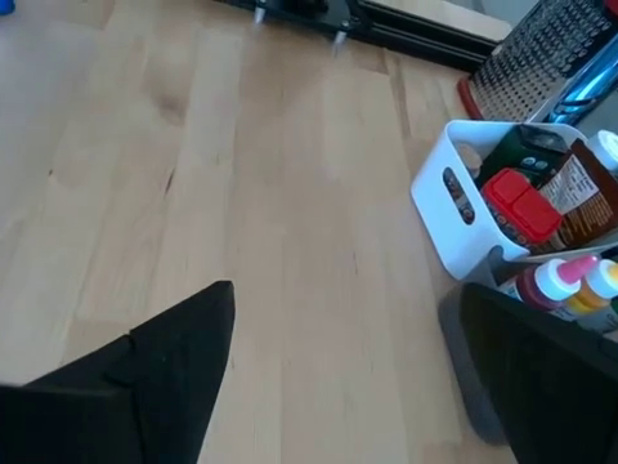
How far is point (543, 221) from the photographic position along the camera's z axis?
339 mm

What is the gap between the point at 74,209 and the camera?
314 millimetres

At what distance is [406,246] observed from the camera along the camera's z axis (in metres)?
0.394

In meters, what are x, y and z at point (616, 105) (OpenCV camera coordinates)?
(2.027, -0.837, 2.716)

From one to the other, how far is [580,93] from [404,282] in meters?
0.298

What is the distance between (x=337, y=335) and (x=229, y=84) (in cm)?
28.0

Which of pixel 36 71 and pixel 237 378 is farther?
pixel 36 71

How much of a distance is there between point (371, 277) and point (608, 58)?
1.100ft

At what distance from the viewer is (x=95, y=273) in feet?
0.965

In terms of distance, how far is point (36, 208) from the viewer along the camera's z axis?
0.305 metres

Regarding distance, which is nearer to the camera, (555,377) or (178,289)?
(555,377)

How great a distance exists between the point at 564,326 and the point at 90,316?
11.08 inches

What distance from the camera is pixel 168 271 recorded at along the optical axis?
31.1 cm

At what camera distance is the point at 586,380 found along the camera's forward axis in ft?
0.211

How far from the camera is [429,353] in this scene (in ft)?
1.123

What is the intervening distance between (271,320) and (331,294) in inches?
2.23

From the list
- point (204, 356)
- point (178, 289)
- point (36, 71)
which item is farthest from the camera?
point (36, 71)

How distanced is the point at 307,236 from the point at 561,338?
29.7 cm

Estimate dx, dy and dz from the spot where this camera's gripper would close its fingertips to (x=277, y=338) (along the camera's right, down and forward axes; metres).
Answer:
(-0.035, 0.061, 0.201)

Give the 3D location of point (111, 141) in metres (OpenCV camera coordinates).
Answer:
(-0.169, -0.077, 0.356)

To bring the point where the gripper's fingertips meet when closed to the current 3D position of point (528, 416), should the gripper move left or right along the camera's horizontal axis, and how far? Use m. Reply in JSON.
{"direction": "right", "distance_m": 0.031}

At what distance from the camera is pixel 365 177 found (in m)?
0.426

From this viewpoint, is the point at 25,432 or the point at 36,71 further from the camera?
the point at 36,71

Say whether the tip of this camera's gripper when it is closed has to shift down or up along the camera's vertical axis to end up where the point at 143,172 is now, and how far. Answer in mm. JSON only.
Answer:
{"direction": "up", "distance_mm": 68}

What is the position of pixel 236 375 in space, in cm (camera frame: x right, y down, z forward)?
(-5.0, 9.9, 28.8)

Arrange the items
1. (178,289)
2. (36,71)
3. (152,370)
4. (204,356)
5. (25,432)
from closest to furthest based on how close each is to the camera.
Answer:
1. (25,432)
2. (152,370)
3. (204,356)
4. (178,289)
5. (36,71)

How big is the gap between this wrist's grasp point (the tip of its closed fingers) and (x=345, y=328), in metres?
0.231
